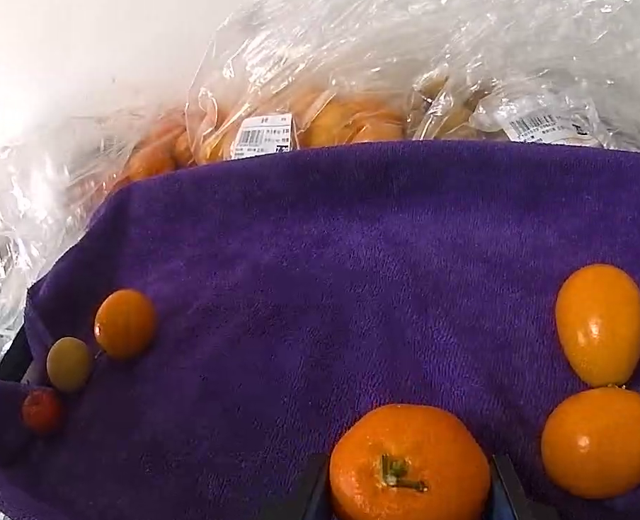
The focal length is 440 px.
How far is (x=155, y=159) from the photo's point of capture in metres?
0.34

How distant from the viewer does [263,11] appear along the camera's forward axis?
0.912 ft

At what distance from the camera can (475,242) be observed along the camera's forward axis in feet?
0.60

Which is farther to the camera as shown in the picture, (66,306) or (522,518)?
(66,306)

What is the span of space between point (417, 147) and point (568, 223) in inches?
3.06

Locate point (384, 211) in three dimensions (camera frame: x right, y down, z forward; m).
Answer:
(0.031, -0.024, 0.211)

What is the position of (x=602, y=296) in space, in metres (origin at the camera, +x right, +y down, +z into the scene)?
(0.084, 0.008, 0.111)

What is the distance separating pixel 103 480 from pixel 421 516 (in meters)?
0.14

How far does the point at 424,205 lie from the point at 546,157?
6.2 centimetres

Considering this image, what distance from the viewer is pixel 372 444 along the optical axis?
94mm

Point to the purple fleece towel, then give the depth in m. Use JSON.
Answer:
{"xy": [400, 271], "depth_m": 0.182}

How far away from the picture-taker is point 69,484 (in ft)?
0.51

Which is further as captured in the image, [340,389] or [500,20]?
[500,20]

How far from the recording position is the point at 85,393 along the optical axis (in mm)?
190

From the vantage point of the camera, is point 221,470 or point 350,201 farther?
point 350,201

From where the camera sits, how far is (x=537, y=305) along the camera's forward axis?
14.6 cm

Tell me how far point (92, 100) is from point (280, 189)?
15.12 inches

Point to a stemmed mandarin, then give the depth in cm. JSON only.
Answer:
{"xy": [408, 481], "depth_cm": 8.5}

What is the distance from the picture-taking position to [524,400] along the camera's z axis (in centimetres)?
12.0
